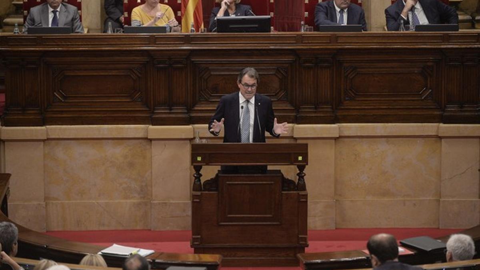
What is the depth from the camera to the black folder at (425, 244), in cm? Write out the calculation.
Edges: (399, 242), (446, 246)
Real size across the line of sight ≈ 34.3 cm
Apparent size = √((446 − 399)² + (246 − 242)²) = 47 px
Focal length ≈ 1840 px
Distance = focal length × real size ÷ apparent size = 1840 × 34.3 ÷ 47 = 1342.8 cm
